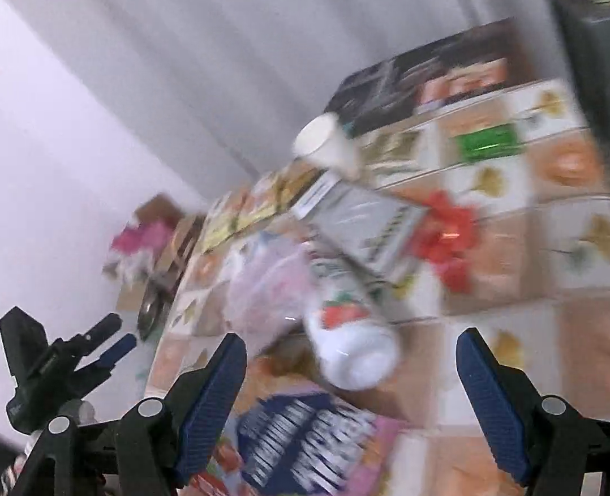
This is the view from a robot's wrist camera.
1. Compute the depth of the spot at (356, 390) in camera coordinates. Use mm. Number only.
293
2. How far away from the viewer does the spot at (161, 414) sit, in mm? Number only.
76
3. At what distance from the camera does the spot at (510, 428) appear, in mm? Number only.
65
